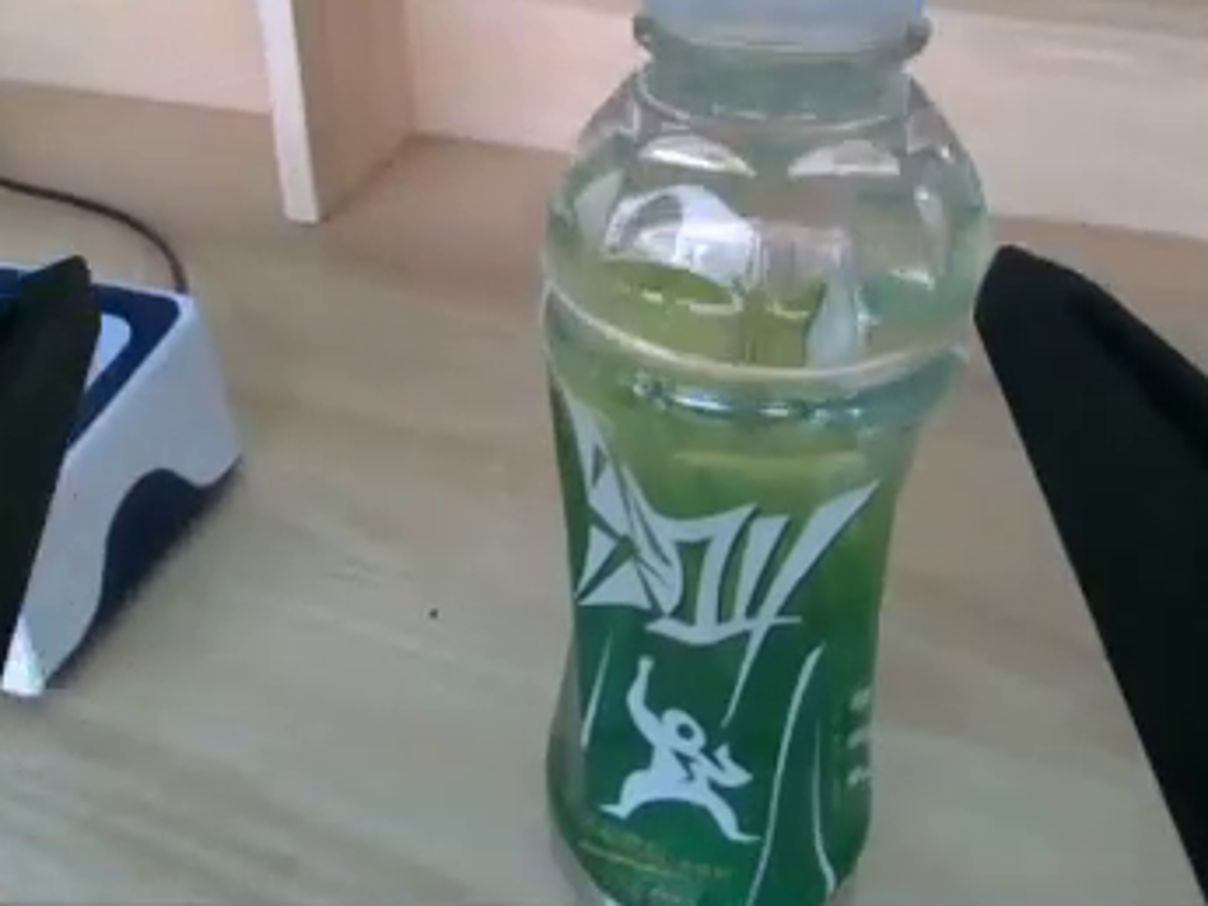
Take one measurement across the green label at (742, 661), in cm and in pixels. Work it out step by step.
Real span ~ 5.1 cm
Opposite edges: (577, 647), (870, 673)
Apparent span = sqrt((870 - 577)**2 + (673 - 647)**2) = 294 px
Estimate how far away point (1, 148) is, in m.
0.625
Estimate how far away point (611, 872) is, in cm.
23.6
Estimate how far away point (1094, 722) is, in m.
0.294
